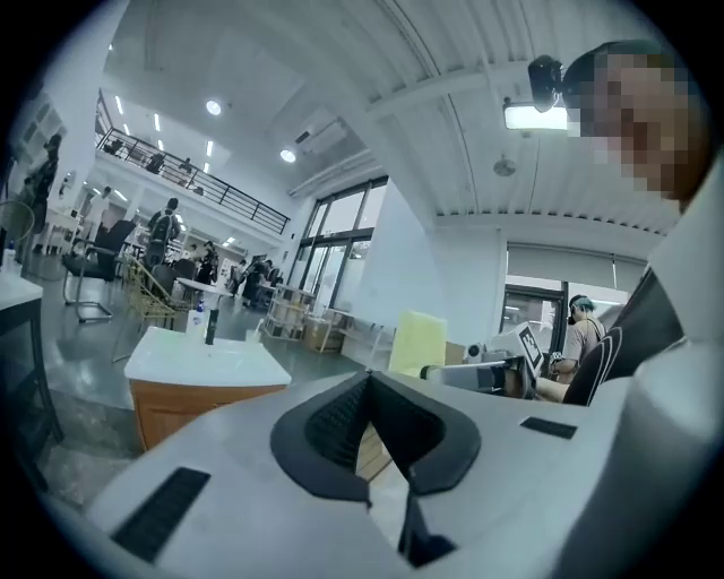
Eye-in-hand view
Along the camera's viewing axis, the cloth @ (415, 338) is 0.15 m out.
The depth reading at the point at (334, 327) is 2.76 m.
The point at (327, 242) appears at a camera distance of 4.82 m.
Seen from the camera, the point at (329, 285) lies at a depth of 4.24 m.
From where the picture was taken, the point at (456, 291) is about 2.25 m away.
